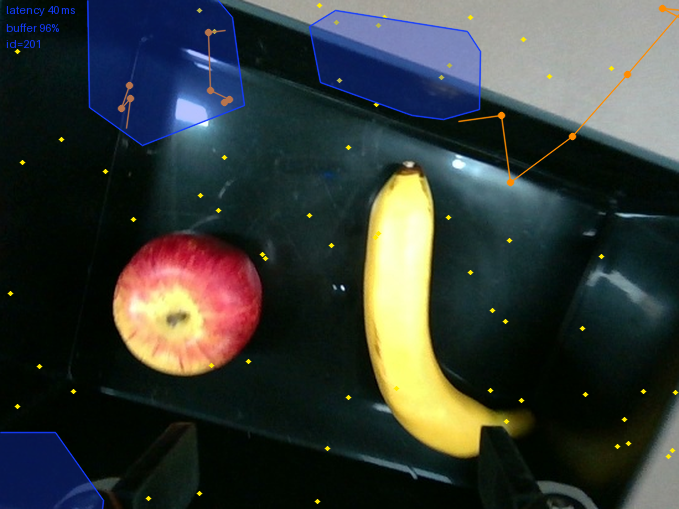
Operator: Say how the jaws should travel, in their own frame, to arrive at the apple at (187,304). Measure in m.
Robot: 0.077 meters left, 0.040 meters up, 0.072 meters forward
